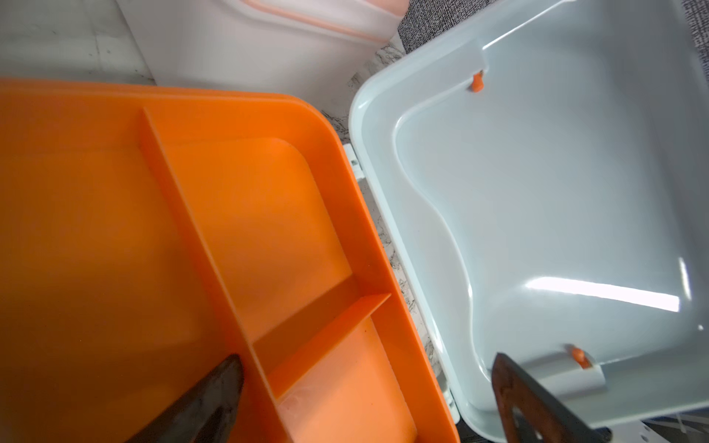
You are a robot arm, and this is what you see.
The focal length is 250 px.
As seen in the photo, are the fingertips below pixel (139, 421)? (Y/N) N
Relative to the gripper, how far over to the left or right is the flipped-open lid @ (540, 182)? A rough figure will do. right by 5 inches
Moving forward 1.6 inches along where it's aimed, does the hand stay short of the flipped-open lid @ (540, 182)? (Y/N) Y
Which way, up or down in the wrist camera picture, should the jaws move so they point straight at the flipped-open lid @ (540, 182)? up
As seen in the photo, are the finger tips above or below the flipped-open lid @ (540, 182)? below
